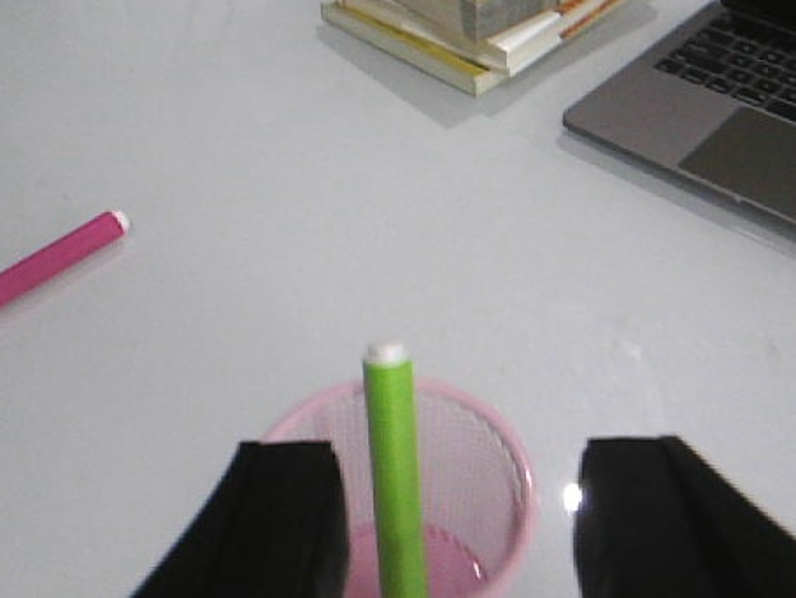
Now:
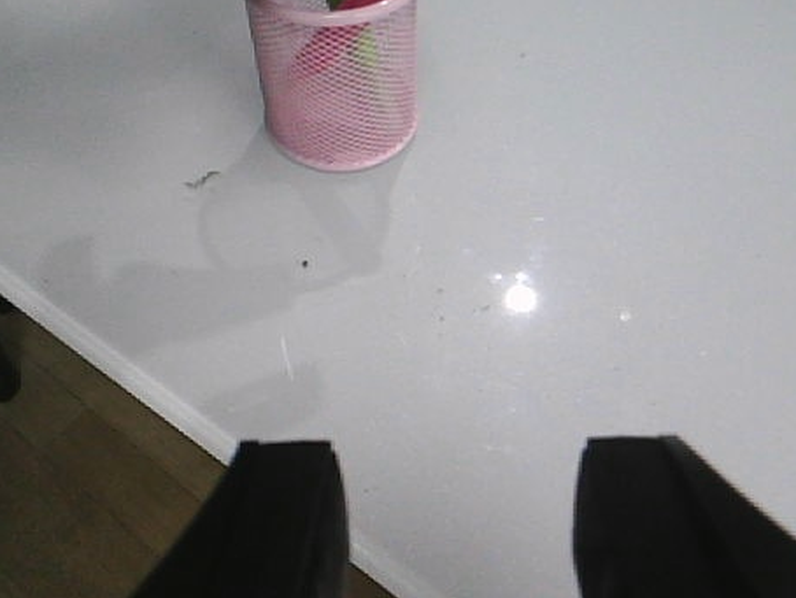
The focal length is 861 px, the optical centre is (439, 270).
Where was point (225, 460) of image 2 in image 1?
out of view
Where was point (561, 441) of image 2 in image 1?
out of view
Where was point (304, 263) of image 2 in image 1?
out of view
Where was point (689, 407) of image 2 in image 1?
out of view
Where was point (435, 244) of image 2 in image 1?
out of view
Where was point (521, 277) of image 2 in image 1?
out of view
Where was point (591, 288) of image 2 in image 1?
out of view
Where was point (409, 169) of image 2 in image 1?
out of view
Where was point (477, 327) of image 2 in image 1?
out of view
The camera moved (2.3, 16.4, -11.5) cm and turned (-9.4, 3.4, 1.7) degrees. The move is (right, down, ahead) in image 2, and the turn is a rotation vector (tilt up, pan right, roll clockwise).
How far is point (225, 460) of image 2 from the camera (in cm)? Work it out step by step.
Match in image 1: out of view, so can't triangulate
Depth by eye ≈ 35.5 cm
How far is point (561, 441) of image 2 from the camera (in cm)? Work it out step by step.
Match in image 1: out of view, so can't triangulate
Depth by eye ≈ 36.1 cm
